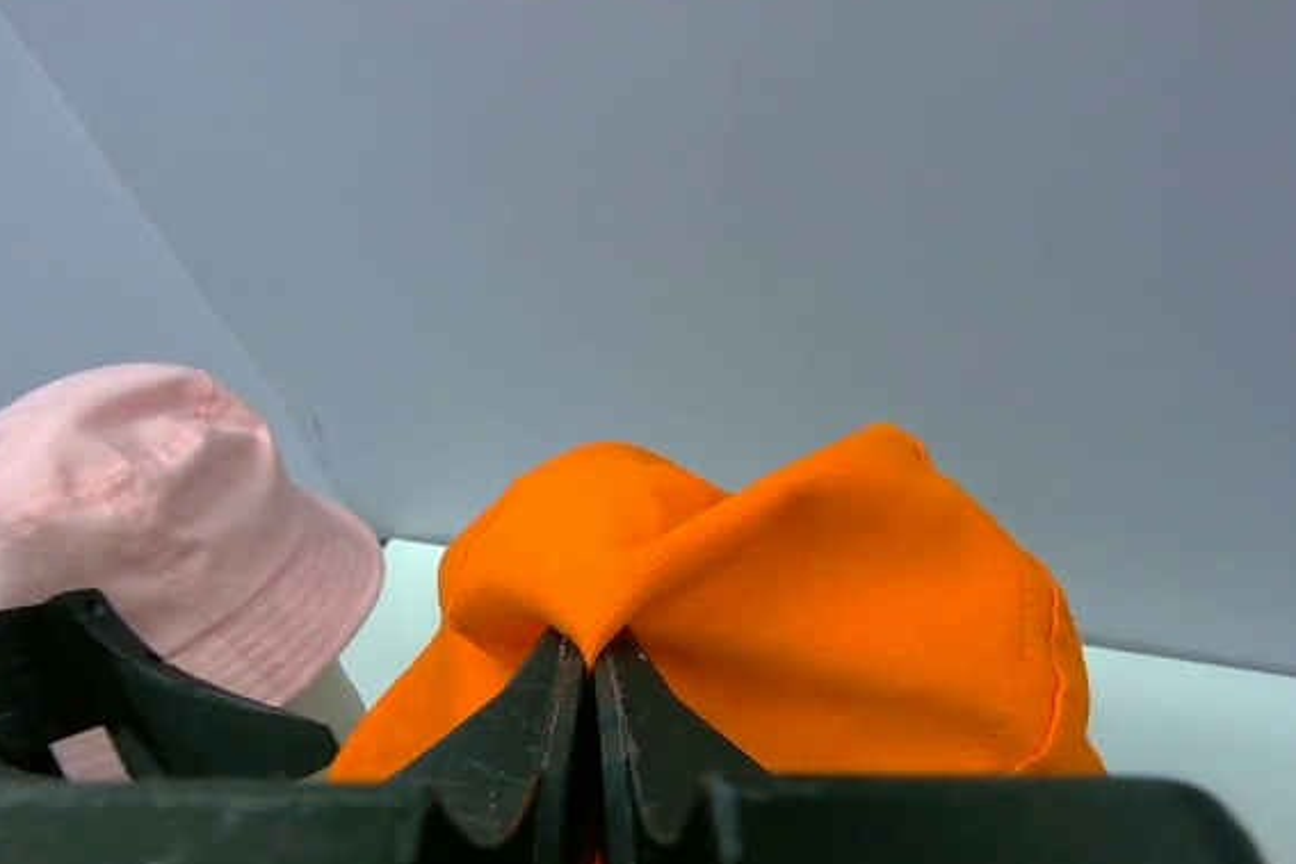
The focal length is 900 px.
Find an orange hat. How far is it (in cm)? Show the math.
Pixel: (840, 612)
Endpoints: (444, 604), (1062, 598)
Size in the image = √((1062 - 444)² + (604 - 598)²) = 618 px
True size ≈ 12.0 cm
Distance from the camera = focal length × true size / size in the image = 900 × 12.0 / 618 = 17.5 cm
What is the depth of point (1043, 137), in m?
0.438
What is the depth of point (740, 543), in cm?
16.1
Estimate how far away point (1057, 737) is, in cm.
15.7
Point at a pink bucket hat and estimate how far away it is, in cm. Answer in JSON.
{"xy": [131, 482], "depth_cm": 38.7}
